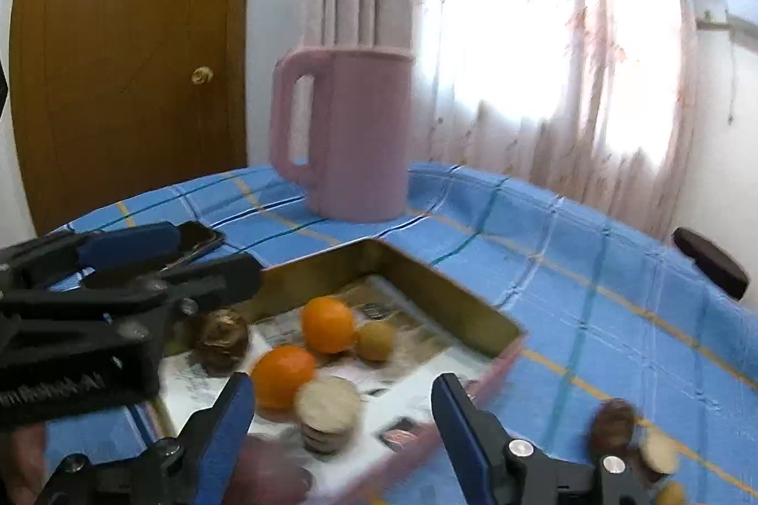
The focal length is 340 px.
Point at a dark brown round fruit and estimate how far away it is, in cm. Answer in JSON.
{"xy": [222, 338], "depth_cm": 19.9}
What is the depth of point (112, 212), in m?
0.35
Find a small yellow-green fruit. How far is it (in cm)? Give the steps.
Location: (377, 341)
Edges: (375, 320), (375, 364)
Size in pixels = 364 - 320 = 44 px
Actual size ≈ 2.8 cm
Distance = focal length × actual size / size in pixels = 340 × 2.8 / 44 = 21.6 cm
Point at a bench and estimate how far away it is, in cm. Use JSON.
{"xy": [589, 307], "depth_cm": 27.5}
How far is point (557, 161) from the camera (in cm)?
110.0
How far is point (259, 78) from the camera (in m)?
0.86
